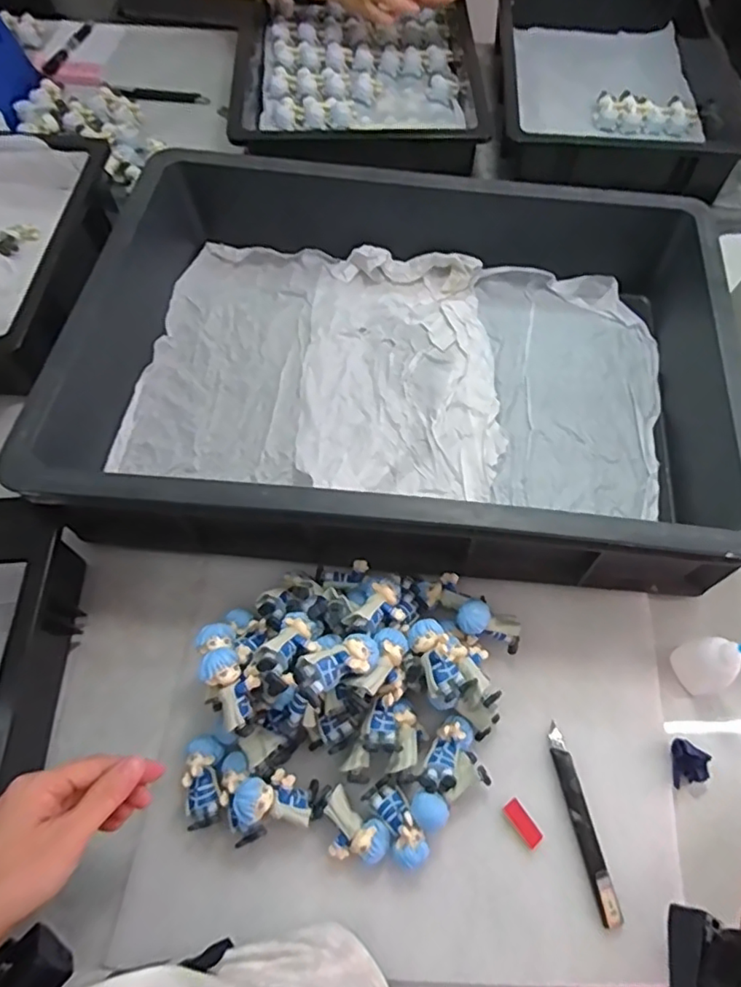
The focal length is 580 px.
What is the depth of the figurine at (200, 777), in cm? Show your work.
Edge pixels: (203, 735), (203, 827)
True span parallel to the image plane ≈ 6.9 cm
Span in the image = 827 - 735 = 92 px
Depth = focal length * true span / span in the image = 580 * 6.9 / 92 = 43.5 cm
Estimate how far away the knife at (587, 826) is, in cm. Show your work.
Edge pixels: (552, 724), (615, 929)
True span parallel to the image plane ≈ 16.5 cm
Span in the image = sqrt((615 - 552)^2 + (929 - 724)^2) = 214 px
Depth = focal length * true span / span in the image = 580 * 16.5 / 214 = 44.7 cm
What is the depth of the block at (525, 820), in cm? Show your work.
Edge pixels: (506, 802), (538, 845)
True span parallel to the image plane ≈ 4.1 cm
Span in the image = sqrt((538 - 506)^2 + (845 - 802)^2) = 54 px
Depth = focal length * true span / span in the image = 580 * 4.1 / 54 = 44.0 cm
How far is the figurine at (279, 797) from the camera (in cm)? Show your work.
Edge pixels: (229, 803), (317, 795)
True span parallel to the image plane ≈ 6.5 cm
Span in the image = sqrt((317 - 229)^2 + (803 - 795)^2) = 88 px
Depth = focal length * true span / span in the image = 580 * 6.5 / 88 = 42.8 cm
